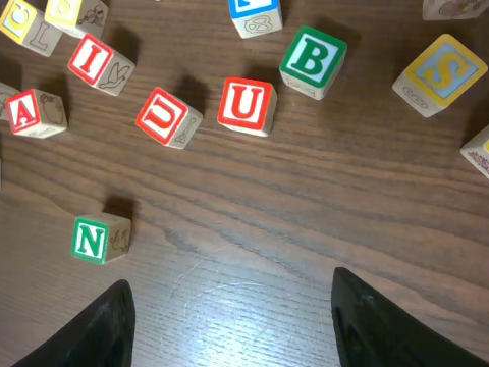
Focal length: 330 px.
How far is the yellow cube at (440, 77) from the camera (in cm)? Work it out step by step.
True size ≈ 3.0 cm
Opposite edges: (419, 56), (459, 95)
Apparent size = √((459 − 419)² + (95 − 56)²) = 56 px
Distance = focal length × true size / apparent size = 330 × 3.0 / 56 = 17.7 cm
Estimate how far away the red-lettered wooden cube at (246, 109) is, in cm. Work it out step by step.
True size ≈ 3.2 cm
Opposite edges: (242, 132), (253, 81)
Apparent size = √((253 − 242)² + (132 − 81)²) = 52 px
Distance = focal length × true size / apparent size = 330 × 3.2 / 52 = 20.3 cm
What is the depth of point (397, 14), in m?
0.208
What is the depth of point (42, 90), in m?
0.286
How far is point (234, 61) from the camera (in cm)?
23.8
